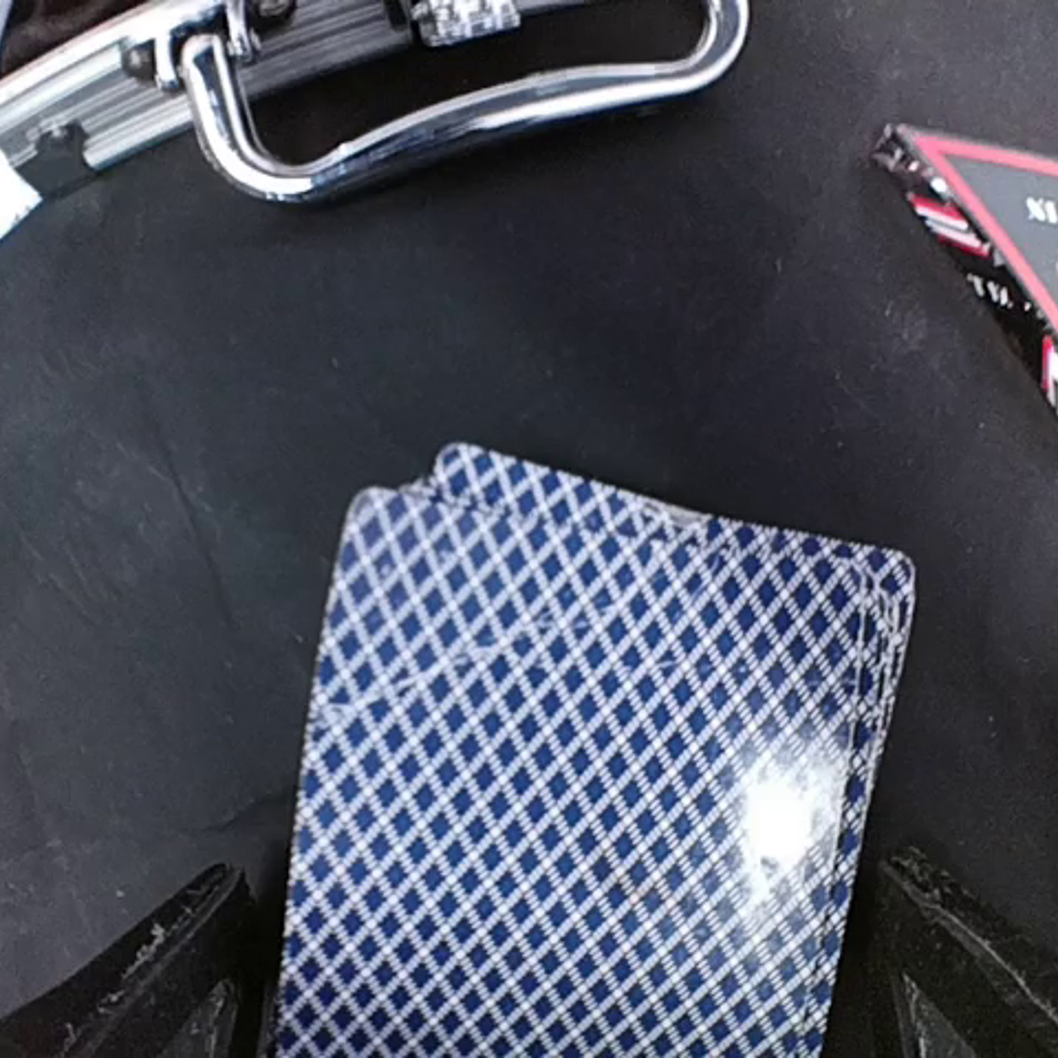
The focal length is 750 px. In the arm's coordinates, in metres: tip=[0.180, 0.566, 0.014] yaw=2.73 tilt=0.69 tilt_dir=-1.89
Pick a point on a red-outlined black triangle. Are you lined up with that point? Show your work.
Red-outlined black triangle: pixel (937, 148)
Going straight down, the gripper lands at: (563, 909)
Offset right in the picture ≈ 0.070 m
Offset up in the picture ≈ 0.119 m
Picture right, in the arm's axes = (cos(yaw), sin(yaw)) = (cos(2.73), sin(2.73)) = (-0.916, 0.400)
Picture up, in the arm's axes = (-sin(yaw), cos(yaw)) = (-0.400, -0.916)
Move = offset right × picture right + offset up × picture up = 0.070 × (-0.916, 0.400) + 0.119 × (-0.400, -0.916) = (-0.112, -0.081) m
New position = tip + move = (0.180, 0.566) + (-0.112, -0.081) = (0.068, 0.485) m
Length of the move = √((-0.112)² + (-0.081)²) = 0.138 m
Lined up (within 0.02 m)? 0.138 ≥ 0.02, so no
